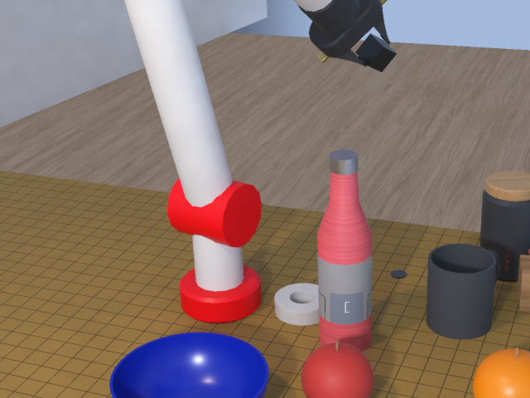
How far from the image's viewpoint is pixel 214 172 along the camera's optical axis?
105.6cm

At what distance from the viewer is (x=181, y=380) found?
0.999m

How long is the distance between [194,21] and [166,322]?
4708 mm

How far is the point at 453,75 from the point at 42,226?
12.647 ft

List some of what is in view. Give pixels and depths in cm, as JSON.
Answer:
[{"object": "mug", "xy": [461, 293], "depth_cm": 105.0}]

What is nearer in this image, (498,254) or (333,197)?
(333,197)

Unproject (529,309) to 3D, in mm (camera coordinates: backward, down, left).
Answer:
(-1120, 133, -318)

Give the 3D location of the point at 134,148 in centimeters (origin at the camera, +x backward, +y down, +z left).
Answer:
(-415.3, -22.3, 58.1)

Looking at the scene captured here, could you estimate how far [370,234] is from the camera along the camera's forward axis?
1.018 meters

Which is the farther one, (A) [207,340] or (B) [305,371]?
(A) [207,340]

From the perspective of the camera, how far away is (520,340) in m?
1.068

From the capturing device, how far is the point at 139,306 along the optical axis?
1.174m

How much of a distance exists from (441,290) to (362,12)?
1.330 ft

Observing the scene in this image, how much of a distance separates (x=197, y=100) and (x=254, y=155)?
3.014m

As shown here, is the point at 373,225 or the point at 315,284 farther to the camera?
the point at 373,225

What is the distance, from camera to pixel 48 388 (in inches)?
40.20

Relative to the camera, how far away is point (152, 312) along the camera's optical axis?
3.806 feet

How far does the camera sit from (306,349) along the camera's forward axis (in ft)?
3.508
